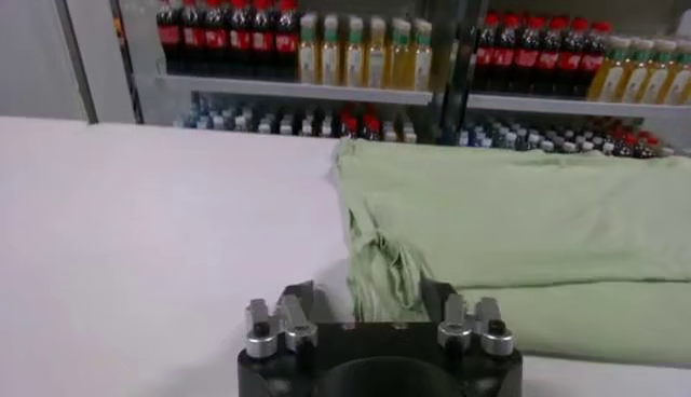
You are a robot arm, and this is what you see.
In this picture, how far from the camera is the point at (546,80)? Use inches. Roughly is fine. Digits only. 45
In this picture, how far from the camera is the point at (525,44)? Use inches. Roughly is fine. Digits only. 43
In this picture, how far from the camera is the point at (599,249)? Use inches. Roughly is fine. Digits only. 12
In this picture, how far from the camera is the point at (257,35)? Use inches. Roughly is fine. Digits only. 42
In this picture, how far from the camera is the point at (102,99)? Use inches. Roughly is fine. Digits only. 71
